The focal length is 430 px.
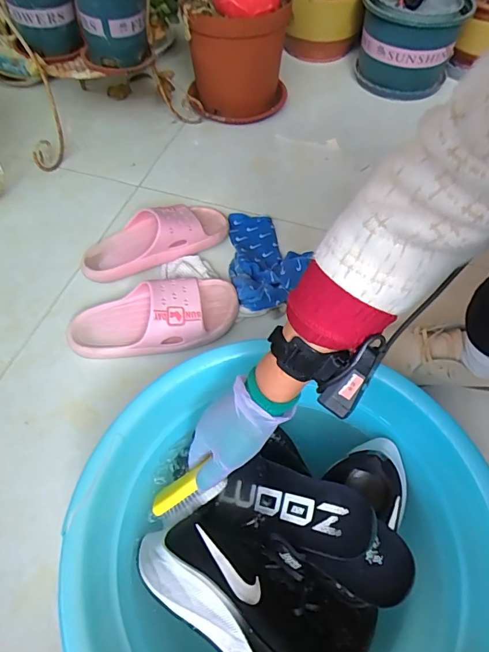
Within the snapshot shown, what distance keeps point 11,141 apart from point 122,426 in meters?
0.84

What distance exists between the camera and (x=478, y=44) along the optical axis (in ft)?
3.28

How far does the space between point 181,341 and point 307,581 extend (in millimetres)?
347

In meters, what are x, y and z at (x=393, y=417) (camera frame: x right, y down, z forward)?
(0.172, 0.105, 0.492)

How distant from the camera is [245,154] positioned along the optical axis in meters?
0.92

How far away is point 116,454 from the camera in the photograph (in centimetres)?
44.4

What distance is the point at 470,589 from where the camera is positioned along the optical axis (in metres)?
0.39

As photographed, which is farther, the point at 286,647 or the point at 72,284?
the point at 72,284

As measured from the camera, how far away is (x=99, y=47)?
2.390 ft

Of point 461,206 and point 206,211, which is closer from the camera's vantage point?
point 461,206

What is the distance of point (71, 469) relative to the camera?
0.55 m

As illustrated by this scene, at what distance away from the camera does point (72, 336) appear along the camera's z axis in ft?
2.08

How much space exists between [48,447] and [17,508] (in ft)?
0.26

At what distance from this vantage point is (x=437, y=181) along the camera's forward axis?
0.933ft

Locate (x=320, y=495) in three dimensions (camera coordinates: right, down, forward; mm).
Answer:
(76, 171, 431)

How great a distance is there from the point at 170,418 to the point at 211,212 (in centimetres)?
42.9

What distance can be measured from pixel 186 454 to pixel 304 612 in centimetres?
20.4

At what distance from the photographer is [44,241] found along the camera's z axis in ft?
2.60

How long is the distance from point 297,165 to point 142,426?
67.9 centimetres

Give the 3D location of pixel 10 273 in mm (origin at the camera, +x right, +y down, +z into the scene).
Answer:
(-402, -91, 736)

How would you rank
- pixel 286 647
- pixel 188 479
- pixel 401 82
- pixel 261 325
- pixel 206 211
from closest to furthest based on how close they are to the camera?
1. pixel 286 647
2. pixel 188 479
3. pixel 261 325
4. pixel 206 211
5. pixel 401 82

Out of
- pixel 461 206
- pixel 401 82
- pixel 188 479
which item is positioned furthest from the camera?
pixel 401 82

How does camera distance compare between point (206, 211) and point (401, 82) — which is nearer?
point (206, 211)
